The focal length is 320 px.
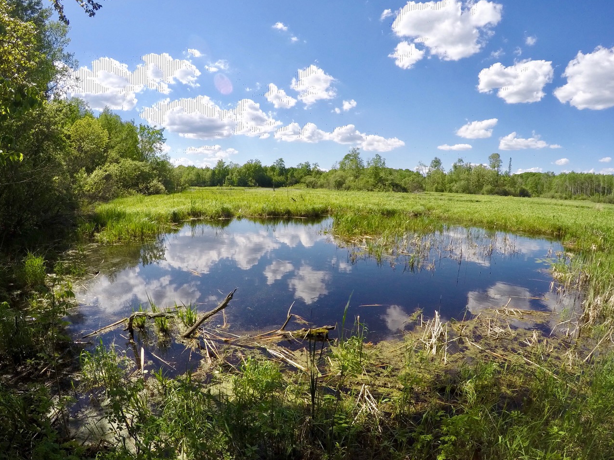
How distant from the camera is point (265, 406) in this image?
339 centimetres

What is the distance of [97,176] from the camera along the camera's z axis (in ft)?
75.9

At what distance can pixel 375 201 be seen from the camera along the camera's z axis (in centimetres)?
3126

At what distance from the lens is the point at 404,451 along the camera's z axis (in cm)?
320

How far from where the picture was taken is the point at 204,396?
3862 mm

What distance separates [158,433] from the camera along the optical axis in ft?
10.7

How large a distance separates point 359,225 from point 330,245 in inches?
130

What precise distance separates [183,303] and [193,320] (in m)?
1.51

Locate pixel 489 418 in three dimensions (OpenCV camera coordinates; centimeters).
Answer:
(203, 209, 343)

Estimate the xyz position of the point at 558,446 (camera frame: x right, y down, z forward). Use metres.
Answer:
(2.62, 2.25, 3.18)

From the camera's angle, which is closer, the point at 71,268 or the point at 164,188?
the point at 71,268

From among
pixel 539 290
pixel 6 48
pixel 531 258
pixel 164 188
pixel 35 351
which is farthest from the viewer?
pixel 164 188

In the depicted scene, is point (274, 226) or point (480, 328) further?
point (274, 226)

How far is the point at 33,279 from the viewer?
8.24 meters

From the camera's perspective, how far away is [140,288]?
355 inches

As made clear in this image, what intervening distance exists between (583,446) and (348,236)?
13638 millimetres

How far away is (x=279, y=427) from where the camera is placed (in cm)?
333

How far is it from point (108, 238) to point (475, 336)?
14.3 meters

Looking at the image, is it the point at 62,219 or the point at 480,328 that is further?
the point at 62,219

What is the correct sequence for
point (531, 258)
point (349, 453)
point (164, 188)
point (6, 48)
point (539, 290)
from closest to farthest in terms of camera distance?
point (349, 453)
point (6, 48)
point (539, 290)
point (531, 258)
point (164, 188)

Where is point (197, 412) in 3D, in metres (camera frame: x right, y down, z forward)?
(-1.19, 2.00, 3.59)

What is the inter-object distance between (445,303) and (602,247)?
11.1 metres

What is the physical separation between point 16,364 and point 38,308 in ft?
6.57
